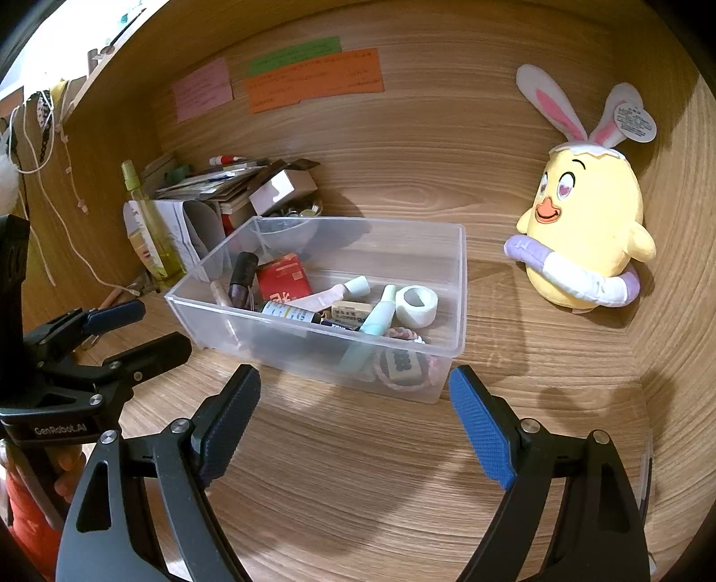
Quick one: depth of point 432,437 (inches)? Point 432,437 sits 7 inches from the camera.
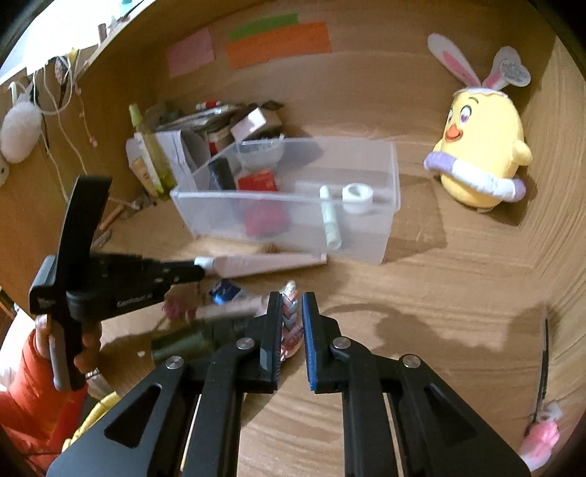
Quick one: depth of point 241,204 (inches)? Point 241,204 sits 9 inches from the camera.
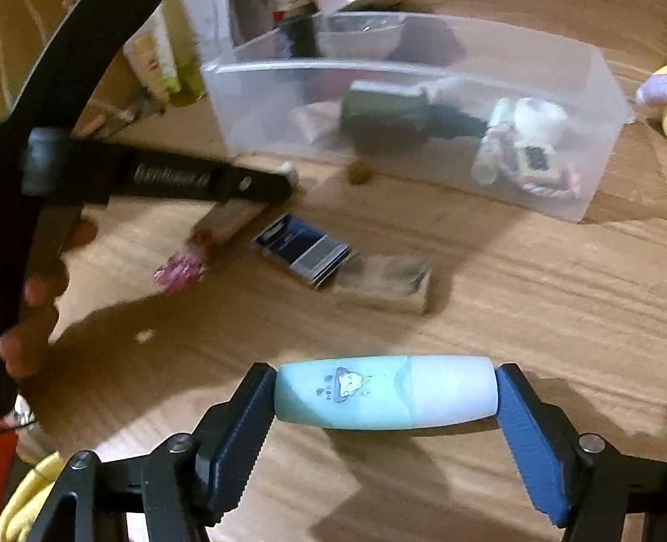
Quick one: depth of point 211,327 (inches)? Point 211,327 sits 7 inches from the camera.
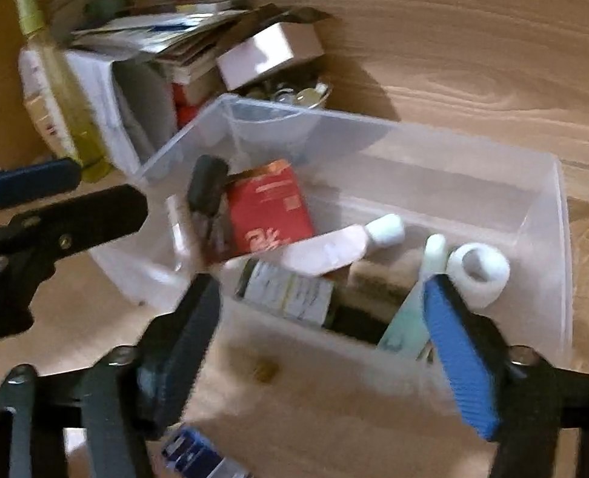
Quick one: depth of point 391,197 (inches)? Point 391,197 sits 11 inches from the camera.
